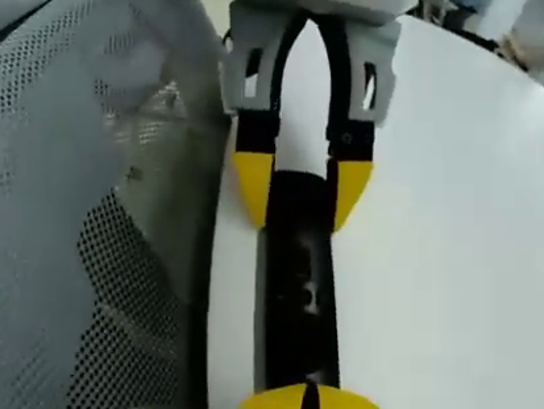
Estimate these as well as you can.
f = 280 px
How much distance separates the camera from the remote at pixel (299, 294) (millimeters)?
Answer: 133 mm
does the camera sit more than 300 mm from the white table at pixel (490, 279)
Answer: no
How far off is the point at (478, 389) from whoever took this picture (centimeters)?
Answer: 11.5 cm
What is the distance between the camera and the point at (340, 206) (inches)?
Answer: 6.1 in
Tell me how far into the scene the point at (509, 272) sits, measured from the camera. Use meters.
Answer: 0.167 m
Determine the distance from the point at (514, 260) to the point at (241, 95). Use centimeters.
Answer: 25.0 cm
